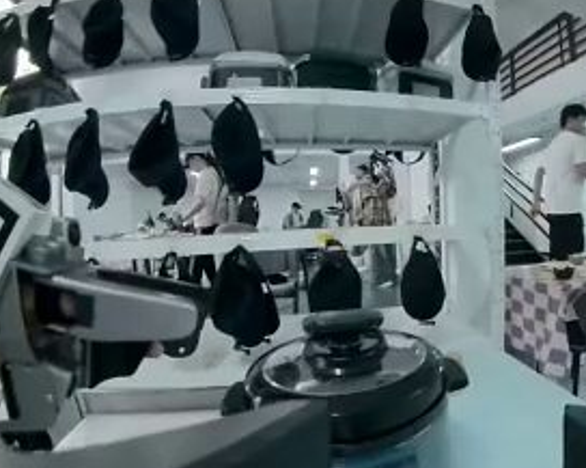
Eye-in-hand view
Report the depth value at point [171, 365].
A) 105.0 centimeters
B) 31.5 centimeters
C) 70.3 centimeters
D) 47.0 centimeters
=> A
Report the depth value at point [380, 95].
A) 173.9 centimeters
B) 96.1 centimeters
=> B
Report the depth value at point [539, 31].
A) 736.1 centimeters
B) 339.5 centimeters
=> B
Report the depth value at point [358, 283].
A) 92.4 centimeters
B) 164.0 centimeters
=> A
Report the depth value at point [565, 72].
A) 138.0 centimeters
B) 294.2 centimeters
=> B
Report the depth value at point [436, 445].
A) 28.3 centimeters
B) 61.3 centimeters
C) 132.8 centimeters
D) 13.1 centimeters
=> A
